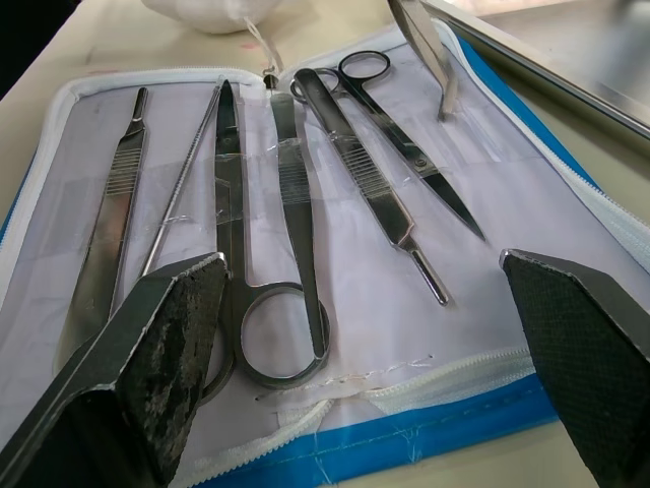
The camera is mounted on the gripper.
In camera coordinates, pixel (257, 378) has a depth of 3.5 in.
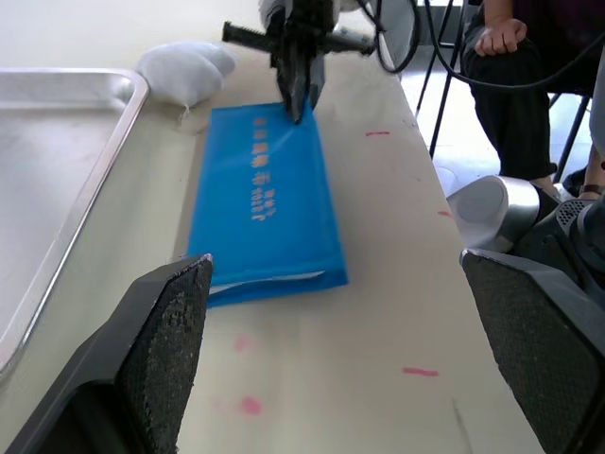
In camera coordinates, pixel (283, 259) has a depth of 7.5 in.
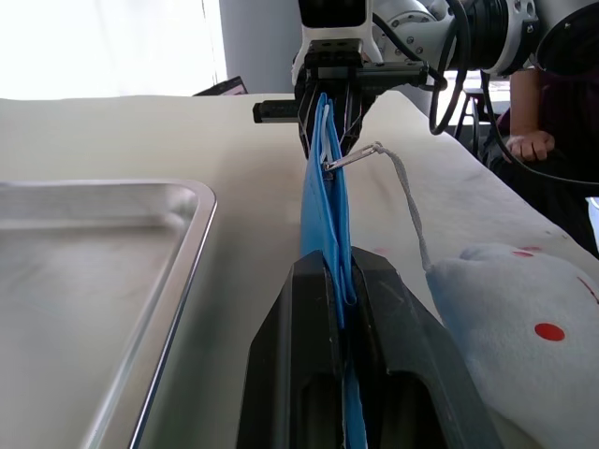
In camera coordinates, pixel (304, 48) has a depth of 9.6 in.
